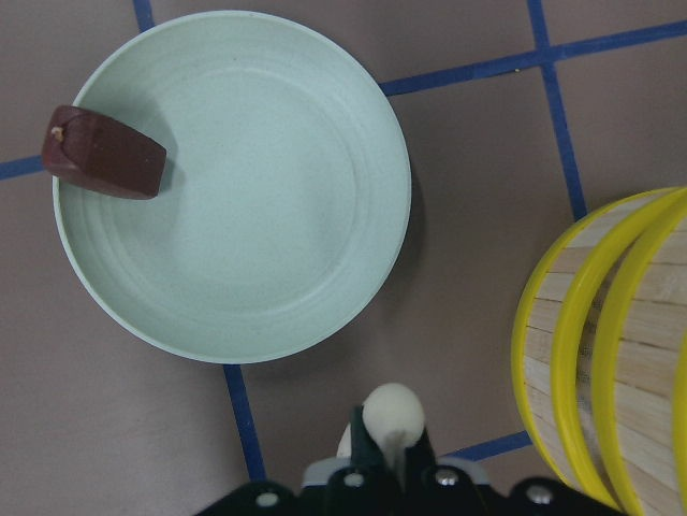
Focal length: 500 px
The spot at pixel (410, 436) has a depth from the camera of 0.14 m.
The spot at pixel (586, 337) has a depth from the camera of 0.25 m.
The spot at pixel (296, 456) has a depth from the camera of 0.31 m.
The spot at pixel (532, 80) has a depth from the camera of 0.32 m.
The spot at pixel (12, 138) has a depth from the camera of 0.29 m.
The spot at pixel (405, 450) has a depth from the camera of 0.13 m.
